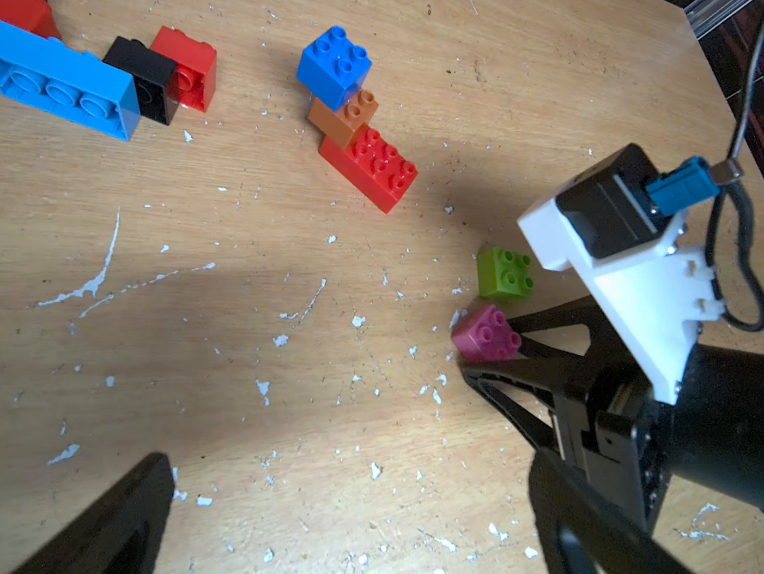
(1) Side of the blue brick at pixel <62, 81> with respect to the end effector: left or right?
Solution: left
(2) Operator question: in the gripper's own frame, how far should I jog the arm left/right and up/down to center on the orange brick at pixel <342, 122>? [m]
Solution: 0.001 m right, 0.057 m up
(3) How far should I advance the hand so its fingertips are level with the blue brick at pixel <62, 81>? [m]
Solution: 0.136 m
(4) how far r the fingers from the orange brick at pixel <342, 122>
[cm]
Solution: 18.5 cm
